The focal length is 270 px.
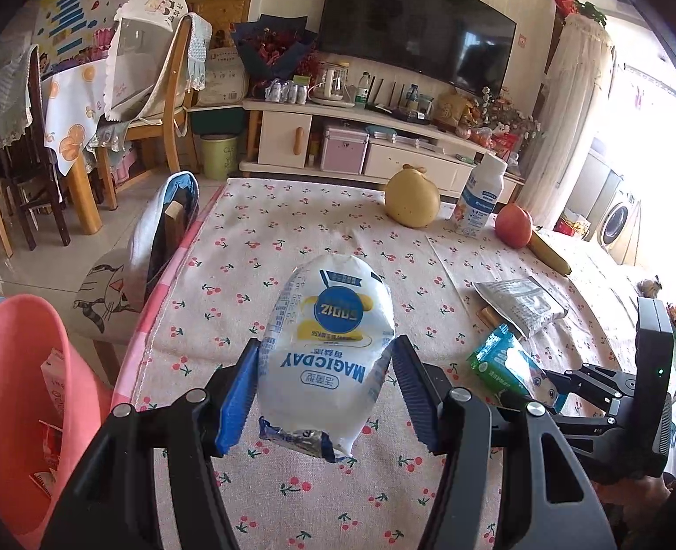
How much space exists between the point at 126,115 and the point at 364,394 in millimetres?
1328

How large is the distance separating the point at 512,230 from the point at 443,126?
132.1 cm

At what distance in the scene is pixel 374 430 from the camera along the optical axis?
0.538 ft

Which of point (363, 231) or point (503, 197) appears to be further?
point (503, 197)

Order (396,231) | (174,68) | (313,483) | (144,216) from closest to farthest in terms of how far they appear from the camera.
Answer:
(313,483) < (144,216) < (396,231) < (174,68)

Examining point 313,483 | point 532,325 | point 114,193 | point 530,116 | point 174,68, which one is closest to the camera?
point 313,483

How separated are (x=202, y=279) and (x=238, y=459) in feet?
0.54

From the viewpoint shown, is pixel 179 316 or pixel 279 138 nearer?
pixel 179 316

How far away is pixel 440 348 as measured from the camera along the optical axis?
0.743 feet

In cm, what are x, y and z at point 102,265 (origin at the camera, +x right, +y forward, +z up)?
(-52.8, 43.5, 2.1)

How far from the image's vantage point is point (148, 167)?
1316 millimetres

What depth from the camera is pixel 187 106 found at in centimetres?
104.7

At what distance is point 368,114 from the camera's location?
1.22 metres

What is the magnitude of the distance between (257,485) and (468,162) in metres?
1.70

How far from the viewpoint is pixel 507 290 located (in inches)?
11.15

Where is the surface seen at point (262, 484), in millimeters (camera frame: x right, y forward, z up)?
(-45, 123, -127)

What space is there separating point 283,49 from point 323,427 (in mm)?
1413

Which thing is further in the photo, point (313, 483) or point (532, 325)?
point (532, 325)

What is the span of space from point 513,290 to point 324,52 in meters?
1.49

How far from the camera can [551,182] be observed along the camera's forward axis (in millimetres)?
1328

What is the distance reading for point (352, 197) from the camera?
409mm

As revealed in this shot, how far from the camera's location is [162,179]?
49.59 inches

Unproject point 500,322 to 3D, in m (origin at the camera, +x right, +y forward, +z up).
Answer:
(0.177, 0.252, -0.051)
